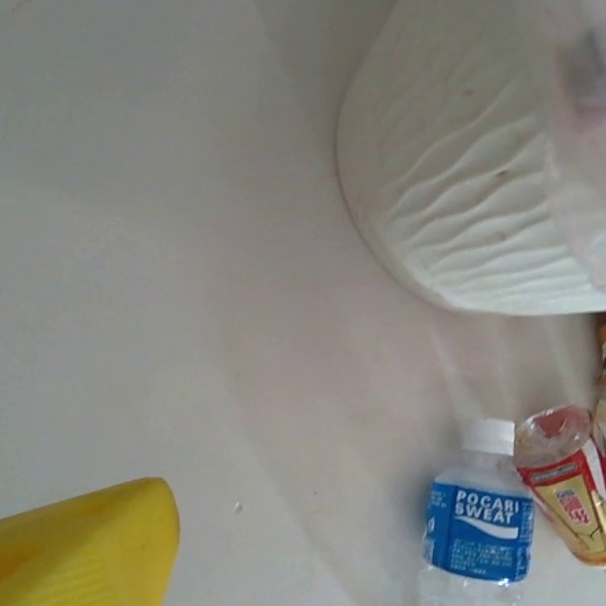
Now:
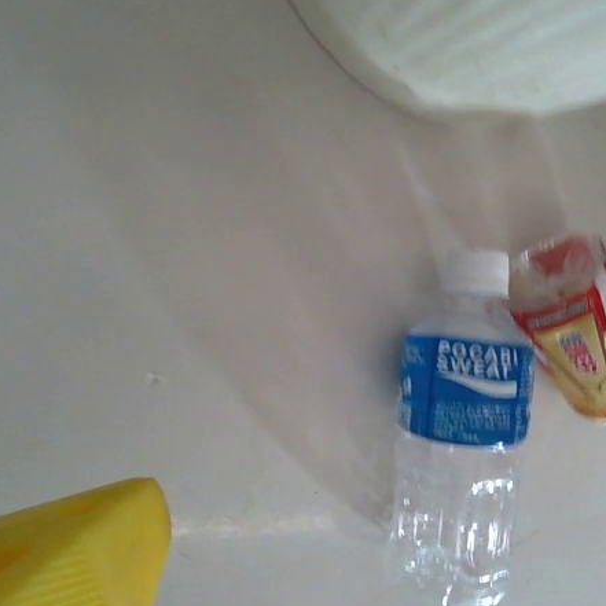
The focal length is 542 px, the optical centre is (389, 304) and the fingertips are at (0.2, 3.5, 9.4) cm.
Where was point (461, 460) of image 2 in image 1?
[473, 591]
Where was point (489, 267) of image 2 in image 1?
[498, 432]
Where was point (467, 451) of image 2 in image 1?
[478, 584]
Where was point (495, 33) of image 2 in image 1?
[499, 279]
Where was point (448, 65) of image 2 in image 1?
[468, 289]
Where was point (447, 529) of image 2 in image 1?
out of view
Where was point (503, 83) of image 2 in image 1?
[507, 303]
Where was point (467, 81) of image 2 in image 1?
[482, 299]
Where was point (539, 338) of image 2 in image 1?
[540, 491]
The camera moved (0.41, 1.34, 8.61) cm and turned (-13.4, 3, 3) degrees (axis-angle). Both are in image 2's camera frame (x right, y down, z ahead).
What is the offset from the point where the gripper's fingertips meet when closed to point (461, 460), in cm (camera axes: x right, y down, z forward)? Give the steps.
Match in image 1: (473, 591)
Lens distortion: small, but there's too little parallax to triangulate reliably
Depth by eye ≈ 23.7 cm
Right of the camera = (x - centre x) × depth / focal length = (461 - 389) × 23.7 / 542 = 3.1 cm
Down from the camera = (y - centre y) × depth / focal length = (460 - 304) × 23.7 / 542 = 6.8 cm
From the fingertips = (right, down, depth) - fingertips = (3.1, 6.8, 23.7) - (0.2, 3.5, 9.4) = (2.9, 3.3, 14.3) cm
Is that point where the fingertips would close? no
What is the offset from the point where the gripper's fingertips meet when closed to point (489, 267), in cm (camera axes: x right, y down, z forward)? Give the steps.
Match in image 1: (498, 432)
Lens distortion: small
Without the rotation = (498, 432) rotated by (13.4, -3, -3) degrees = (469, 298)
Parallax in y = 298 - 267 = 31 px
Pixels from centre = 298 - 304 = -6 px
Depth = (focal length × move down - pixels from centre × move ahead) / parallax = (542 × 1.34 - (-6) × 8.61) / 31 = (726.28 - (-51.66)) / 31 = 777.94 / 31 = 25.1 cm
Right of the camera = (x - centre x) × depth / focal length = (489 - 389) × 25.1 / 542 = 4.6 cm
Down from the camera = (y - centre y) × depth / focal length = (267 - 304) × 25.1 / 542 = -1.7 cm
From the fingertips = (right, down, depth) - fingertips = (4.6, -1.7, 25.1) - (0.2, 3.5, 9.4) = (4.4, -5.2, 15.7) cm
Is that point where the fingertips would close? no
